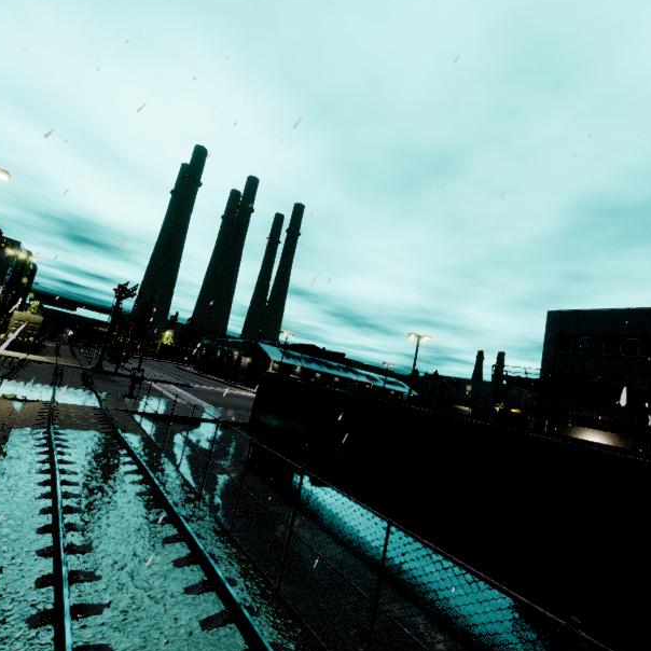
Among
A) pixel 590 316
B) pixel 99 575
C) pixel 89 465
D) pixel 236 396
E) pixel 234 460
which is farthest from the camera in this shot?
pixel 236 396

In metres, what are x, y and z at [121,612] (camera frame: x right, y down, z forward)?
(-2.79, 3.92, 4.55)

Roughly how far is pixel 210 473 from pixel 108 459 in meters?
3.22

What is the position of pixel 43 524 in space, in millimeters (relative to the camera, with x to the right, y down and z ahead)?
(-5158, 3644, 6097)

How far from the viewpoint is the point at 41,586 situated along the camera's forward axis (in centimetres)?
463

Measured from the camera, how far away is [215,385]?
51.5 meters

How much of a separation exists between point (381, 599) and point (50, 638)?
18.7 feet

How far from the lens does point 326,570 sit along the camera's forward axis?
7630 millimetres

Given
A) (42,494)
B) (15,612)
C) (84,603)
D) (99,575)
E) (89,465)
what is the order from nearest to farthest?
1. (15,612)
2. (84,603)
3. (99,575)
4. (42,494)
5. (89,465)

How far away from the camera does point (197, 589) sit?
5309mm

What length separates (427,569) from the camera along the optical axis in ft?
28.7

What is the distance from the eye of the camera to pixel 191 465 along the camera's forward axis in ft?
38.7

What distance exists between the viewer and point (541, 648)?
21.7 ft

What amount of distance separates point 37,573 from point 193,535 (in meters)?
2.37

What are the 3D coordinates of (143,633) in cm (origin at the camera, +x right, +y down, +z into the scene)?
(-235, 398, 432)

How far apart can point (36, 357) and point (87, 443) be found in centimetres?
3130

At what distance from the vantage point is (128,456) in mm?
10721

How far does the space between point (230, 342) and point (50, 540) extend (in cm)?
6653

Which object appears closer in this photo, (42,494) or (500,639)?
(500,639)

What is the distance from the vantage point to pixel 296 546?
8374 millimetres

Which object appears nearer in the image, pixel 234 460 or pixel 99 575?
pixel 99 575

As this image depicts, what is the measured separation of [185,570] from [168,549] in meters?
0.72

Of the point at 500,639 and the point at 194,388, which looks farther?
the point at 194,388
